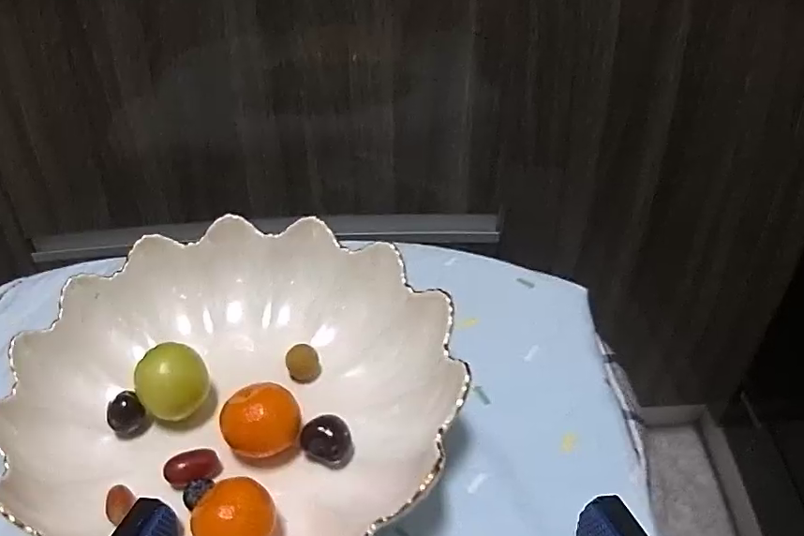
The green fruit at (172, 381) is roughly 5 cm across.
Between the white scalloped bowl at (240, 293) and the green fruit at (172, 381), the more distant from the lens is the white scalloped bowl.
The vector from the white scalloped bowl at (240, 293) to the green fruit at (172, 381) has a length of 10 cm.
